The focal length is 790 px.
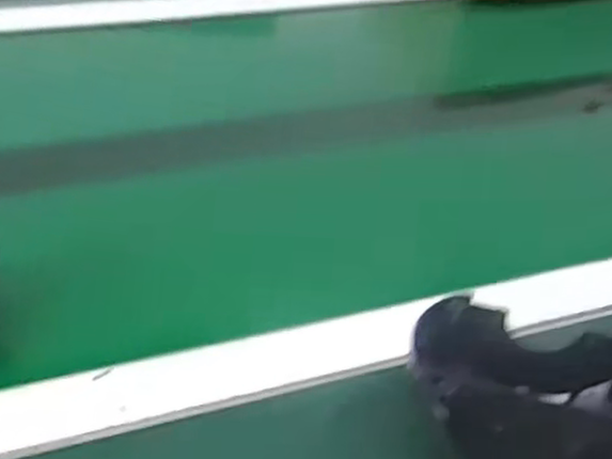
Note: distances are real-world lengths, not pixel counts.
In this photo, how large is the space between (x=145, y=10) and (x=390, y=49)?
0.262 m

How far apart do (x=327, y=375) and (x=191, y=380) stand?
77mm

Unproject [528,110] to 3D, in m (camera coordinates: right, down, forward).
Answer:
(0.224, -0.120, 0.790)

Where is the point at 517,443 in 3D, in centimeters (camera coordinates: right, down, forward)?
(10.2, 10.4, 37.5)

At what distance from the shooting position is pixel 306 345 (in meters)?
0.459

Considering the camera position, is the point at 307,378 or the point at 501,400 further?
the point at 307,378

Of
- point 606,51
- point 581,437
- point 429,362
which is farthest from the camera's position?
point 606,51

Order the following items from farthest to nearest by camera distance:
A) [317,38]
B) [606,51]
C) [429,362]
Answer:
[317,38] > [606,51] > [429,362]

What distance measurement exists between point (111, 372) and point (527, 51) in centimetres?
56.3

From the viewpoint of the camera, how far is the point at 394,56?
2.832 ft

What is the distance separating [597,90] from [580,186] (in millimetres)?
96

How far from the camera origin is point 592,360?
41.4 cm

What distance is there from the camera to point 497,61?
2.698 feet

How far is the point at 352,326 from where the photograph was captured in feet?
1.525

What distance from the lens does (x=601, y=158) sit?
76.3cm

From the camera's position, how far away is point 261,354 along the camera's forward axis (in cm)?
45.8

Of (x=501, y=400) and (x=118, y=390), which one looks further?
(x=118, y=390)

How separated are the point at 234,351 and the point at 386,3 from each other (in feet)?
1.777

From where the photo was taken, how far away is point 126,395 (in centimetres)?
43.8

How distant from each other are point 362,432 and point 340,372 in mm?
41

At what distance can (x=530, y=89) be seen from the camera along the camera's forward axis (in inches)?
31.81

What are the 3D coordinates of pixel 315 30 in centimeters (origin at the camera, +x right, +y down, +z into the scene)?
(1.1, -22.0, 88.2)

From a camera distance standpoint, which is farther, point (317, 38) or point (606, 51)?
point (317, 38)
